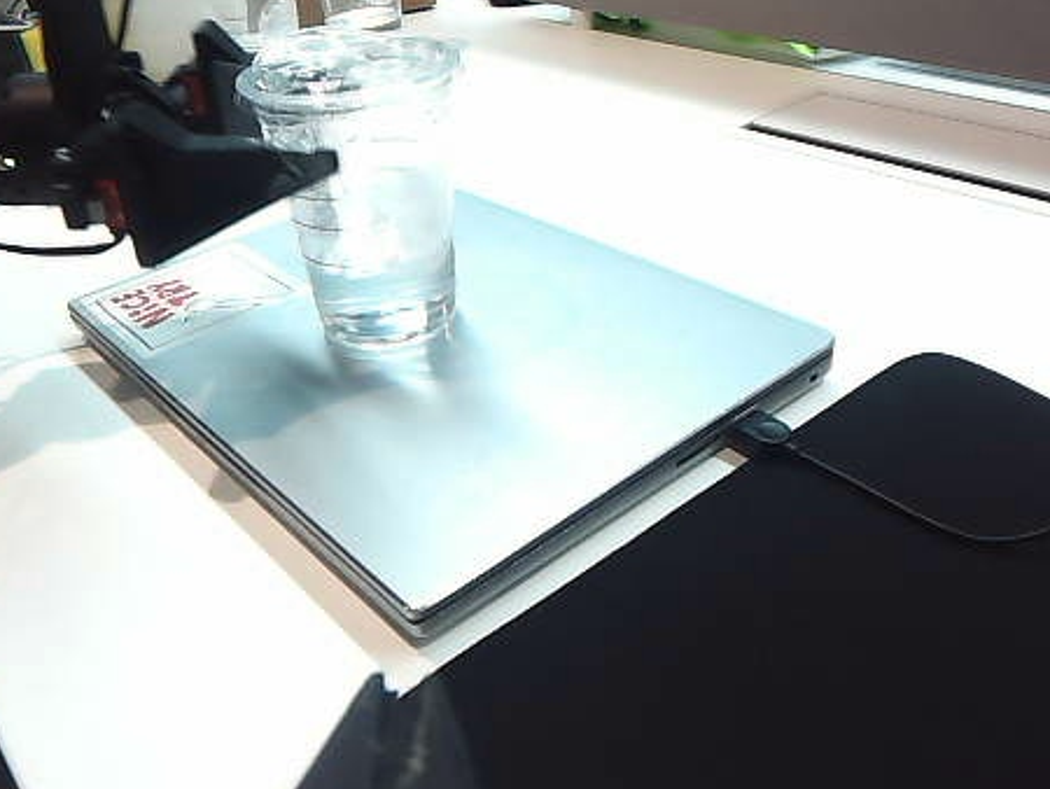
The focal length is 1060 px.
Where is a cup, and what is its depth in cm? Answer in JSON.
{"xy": [365, 99], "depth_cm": 41.0}
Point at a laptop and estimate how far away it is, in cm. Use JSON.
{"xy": [437, 472], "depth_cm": 39.1}
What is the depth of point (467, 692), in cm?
31.6
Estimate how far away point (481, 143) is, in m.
0.752
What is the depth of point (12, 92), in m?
0.427
